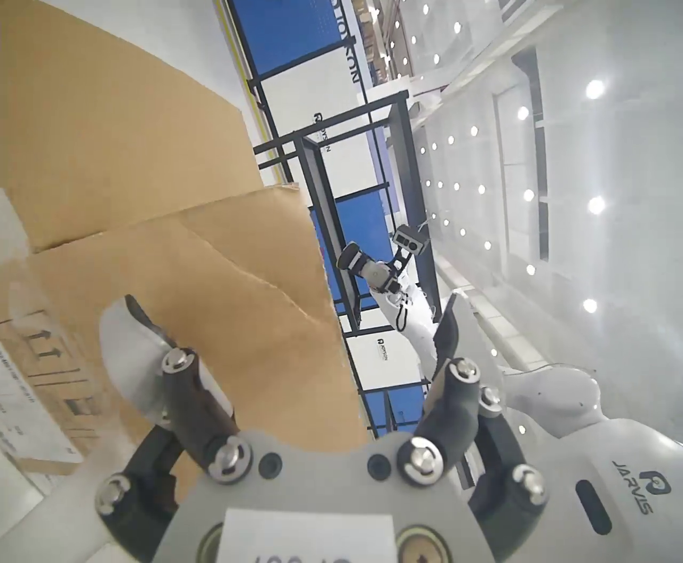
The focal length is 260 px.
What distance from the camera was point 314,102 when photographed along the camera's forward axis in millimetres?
2658

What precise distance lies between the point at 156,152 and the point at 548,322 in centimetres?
601.3

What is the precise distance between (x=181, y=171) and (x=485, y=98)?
6.02 meters

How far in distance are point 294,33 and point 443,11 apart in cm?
316.3

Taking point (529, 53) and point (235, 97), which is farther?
point (529, 53)

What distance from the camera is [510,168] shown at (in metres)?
4.44

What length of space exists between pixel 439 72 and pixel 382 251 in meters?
3.54

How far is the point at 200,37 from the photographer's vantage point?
72.69 inches

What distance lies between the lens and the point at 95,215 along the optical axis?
0.13 m

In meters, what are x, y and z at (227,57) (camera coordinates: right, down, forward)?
(-0.921, -2.121, 2.242)

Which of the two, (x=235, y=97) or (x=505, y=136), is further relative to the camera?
(x=505, y=136)

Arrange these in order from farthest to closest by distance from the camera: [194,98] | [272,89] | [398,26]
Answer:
1. [398,26]
2. [272,89]
3. [194,98]

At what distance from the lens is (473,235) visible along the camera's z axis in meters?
5.45

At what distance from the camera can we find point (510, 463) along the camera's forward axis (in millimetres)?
68

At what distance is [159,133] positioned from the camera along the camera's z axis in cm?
18.0

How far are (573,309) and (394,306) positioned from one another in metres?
5.50

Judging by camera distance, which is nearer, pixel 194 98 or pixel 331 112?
pixel 194 98

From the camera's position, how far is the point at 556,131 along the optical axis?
372.7 centimetres

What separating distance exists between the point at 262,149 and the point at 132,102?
0.78 meters

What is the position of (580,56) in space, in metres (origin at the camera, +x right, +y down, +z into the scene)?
(3.613, -3.266, 3.117)

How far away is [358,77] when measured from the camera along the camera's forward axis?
250.7cm

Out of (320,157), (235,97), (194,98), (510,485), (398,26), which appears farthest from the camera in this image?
(398,26)

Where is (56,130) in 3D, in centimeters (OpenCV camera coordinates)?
(-13.0, -7.5, 11.0)
